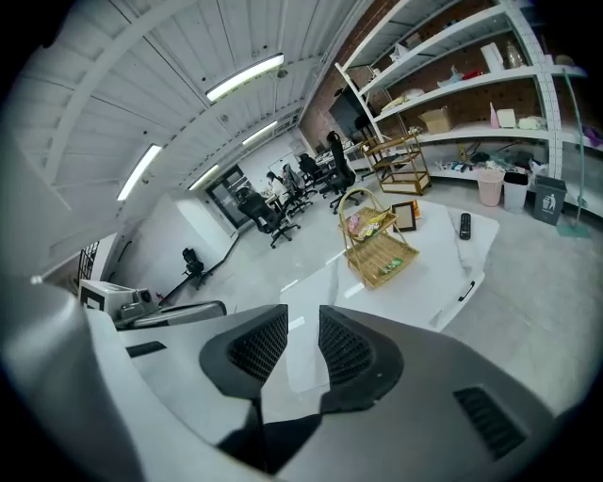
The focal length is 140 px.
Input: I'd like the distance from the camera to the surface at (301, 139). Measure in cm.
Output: About 476.8 cm from the camera.
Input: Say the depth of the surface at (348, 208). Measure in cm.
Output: Close to 219.2 cm.
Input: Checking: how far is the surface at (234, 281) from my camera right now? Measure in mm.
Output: It's about 2464 mm away.
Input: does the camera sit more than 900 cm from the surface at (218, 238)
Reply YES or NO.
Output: NO
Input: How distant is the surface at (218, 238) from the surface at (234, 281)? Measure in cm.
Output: roughly 269.0 cm
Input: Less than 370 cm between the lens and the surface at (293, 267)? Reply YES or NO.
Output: YES
